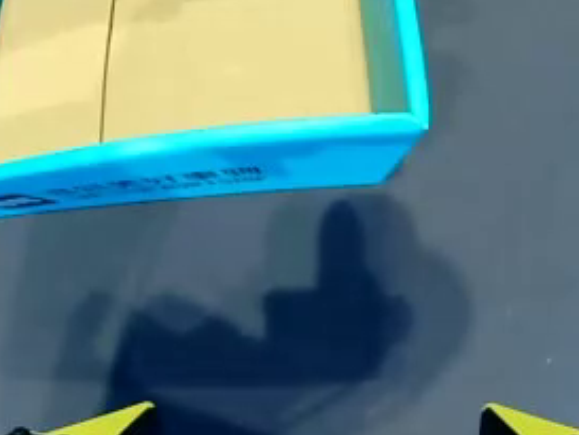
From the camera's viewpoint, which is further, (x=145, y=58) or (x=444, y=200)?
(x=145, y=58)

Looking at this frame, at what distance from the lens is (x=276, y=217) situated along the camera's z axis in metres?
0.324

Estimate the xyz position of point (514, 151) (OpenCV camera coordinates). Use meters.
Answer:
(0.171, -0.052, 0.311)

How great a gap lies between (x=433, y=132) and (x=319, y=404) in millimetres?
219

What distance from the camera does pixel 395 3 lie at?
185 millimetres

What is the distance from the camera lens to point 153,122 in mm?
333

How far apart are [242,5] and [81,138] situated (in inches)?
6.65

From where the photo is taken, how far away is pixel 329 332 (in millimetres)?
315

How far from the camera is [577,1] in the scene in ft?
1.029

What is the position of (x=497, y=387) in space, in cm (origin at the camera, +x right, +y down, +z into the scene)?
(15.8, 12.9, 30.0)

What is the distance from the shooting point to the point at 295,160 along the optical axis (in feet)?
0.740

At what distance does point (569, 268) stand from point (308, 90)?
24.5 centimetres

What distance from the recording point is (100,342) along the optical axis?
0.330 m

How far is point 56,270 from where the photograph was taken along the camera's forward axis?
1.108 feet

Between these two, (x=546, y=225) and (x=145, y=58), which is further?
(x=145, y=58)

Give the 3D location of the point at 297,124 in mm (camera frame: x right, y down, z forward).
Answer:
(3, -38, 181)

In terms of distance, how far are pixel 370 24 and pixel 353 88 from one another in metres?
0.055

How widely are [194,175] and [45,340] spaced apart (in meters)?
0.221

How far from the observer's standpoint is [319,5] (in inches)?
12.93

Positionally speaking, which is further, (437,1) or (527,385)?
(437,1)

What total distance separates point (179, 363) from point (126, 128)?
18.7 cm
